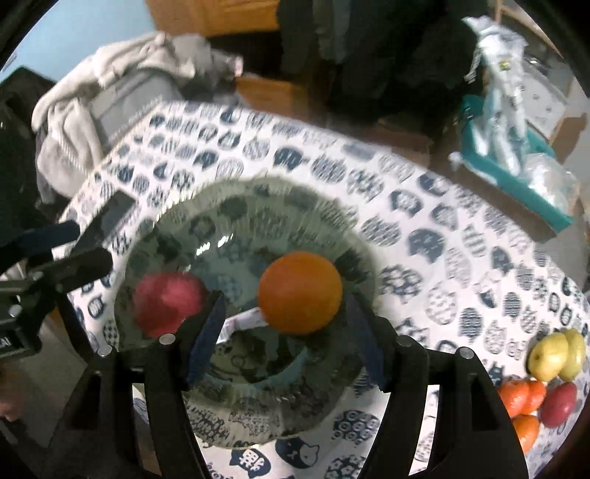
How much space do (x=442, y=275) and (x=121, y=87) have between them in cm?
62.6

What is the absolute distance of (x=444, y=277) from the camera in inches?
6.85

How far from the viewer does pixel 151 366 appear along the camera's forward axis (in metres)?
0.058

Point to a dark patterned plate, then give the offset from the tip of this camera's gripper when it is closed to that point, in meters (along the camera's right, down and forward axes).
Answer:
(258,199), offset (-0.033, -0.083, 0.137)

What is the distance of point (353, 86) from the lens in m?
0.393

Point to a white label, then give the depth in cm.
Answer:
[240,321], 20.4 cm

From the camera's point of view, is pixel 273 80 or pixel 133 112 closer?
pixel 133 112

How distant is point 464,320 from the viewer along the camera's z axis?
16.1 cm

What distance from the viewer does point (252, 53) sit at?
0.678m

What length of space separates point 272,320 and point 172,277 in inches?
3.57

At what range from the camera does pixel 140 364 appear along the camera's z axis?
6.2 centimetres

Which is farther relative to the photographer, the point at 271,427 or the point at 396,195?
the point at 396,195

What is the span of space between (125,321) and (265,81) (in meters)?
0.806

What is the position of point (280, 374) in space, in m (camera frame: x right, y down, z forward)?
(-0.004, 0.120, 0.174)

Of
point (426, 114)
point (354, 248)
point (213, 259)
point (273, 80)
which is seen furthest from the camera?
point (273, 80)

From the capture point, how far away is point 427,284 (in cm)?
17.3

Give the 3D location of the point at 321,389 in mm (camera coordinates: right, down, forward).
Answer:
(30, 125, 157)

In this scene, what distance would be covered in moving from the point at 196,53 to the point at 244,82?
0.821 ft

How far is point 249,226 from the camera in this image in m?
0.257

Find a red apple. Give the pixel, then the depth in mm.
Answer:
[168, 302], 163 mm
